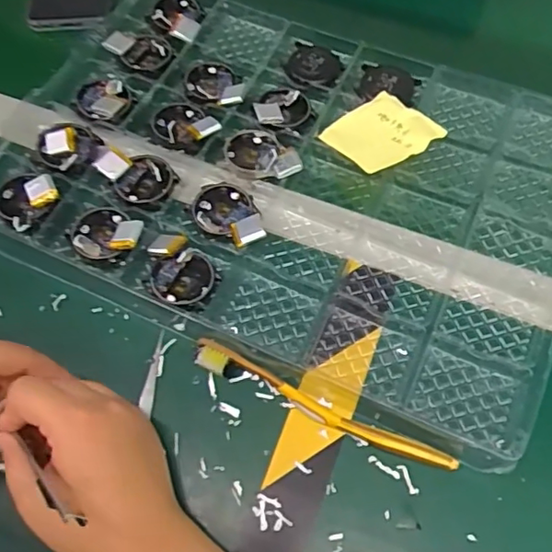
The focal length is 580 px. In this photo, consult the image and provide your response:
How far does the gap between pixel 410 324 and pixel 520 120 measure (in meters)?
0.21

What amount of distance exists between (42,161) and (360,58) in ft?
0.92

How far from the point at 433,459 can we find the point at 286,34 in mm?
379

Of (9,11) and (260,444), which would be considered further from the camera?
(9,11)

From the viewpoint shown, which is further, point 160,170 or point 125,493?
point 160,170

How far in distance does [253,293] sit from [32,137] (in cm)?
22.5

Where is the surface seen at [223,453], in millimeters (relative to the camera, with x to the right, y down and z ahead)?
(-34, 113, 369)

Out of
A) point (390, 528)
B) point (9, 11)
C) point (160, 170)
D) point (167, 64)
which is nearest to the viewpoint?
point (390, 528)

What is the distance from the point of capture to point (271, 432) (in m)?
0.38

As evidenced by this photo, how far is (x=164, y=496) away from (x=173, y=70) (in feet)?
1.15

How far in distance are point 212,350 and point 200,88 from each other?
0.770ft

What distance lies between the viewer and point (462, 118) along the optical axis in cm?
49.0

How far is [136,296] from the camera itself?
1.343 feet

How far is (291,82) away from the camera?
0.50 metres

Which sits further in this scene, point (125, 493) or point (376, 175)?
point (376, 175)

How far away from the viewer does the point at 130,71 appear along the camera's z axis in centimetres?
49.8

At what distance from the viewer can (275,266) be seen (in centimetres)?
41.9

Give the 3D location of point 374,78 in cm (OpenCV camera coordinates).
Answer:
(8.5, -16.9, 49.5)

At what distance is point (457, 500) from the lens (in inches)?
14.05

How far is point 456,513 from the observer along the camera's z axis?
13.92 inches

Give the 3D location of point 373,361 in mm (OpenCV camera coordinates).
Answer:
(66, 57, 388)

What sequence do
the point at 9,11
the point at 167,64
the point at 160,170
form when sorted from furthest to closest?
the point at 9,11, the point at 167,64, the point at 160,170

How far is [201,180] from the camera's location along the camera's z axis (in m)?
0.45
